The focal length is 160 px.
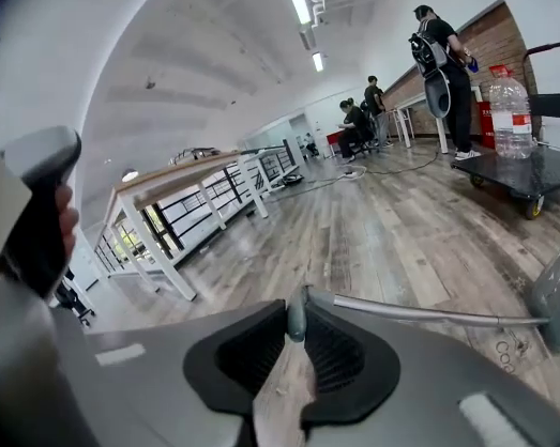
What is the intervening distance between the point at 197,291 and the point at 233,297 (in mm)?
968

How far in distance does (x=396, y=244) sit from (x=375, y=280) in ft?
1.933

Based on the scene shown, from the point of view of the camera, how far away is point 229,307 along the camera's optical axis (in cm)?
185.8

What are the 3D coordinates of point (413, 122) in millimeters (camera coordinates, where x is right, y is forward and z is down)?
(8709, 7585, -6777)

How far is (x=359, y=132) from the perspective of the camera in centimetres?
741.1

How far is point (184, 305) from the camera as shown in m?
2.269

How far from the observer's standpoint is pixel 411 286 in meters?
1.064

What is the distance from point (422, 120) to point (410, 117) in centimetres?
134.0

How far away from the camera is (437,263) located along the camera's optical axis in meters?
1.077

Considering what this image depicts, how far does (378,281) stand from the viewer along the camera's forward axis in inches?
50.84

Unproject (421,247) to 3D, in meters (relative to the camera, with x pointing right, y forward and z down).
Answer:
(1.485, 1.341, 0.259)

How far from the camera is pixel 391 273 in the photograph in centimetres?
129.5

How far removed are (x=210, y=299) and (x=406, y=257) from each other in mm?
2550

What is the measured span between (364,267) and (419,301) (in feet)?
2.120

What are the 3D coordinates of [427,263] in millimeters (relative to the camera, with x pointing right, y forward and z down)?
(1377, 1147, 383)

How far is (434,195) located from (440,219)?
2.775 feet

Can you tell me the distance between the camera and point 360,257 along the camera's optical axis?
1692 mm

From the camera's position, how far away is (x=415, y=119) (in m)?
7.223
